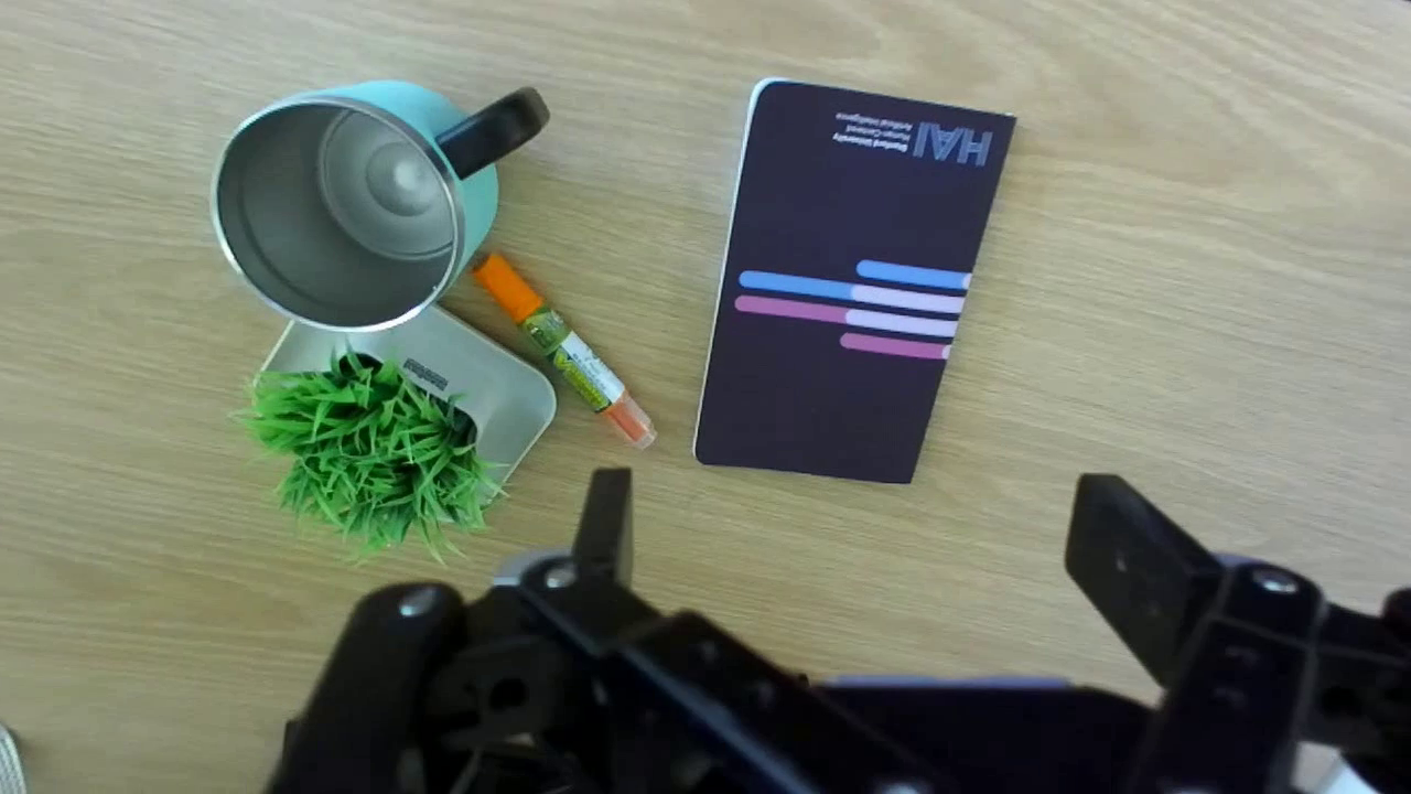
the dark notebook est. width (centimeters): 13.1
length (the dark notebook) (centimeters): 20.5
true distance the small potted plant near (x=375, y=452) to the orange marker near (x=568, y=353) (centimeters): 10.4
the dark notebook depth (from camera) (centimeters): 44.8
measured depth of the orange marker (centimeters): 41.7
